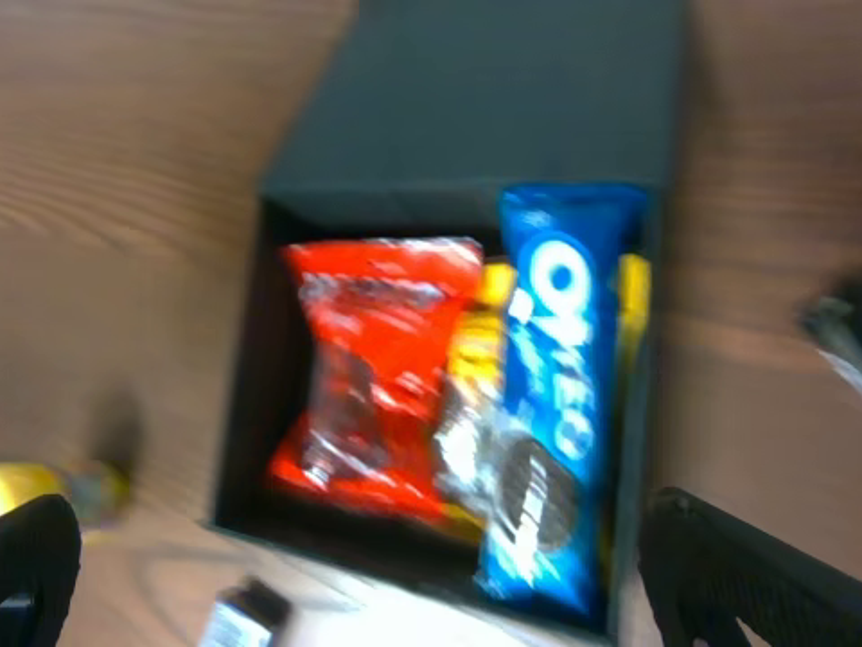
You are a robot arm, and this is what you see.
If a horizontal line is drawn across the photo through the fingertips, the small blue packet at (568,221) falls above it.
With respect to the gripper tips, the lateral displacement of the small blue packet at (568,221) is 8.6 cm to the right.
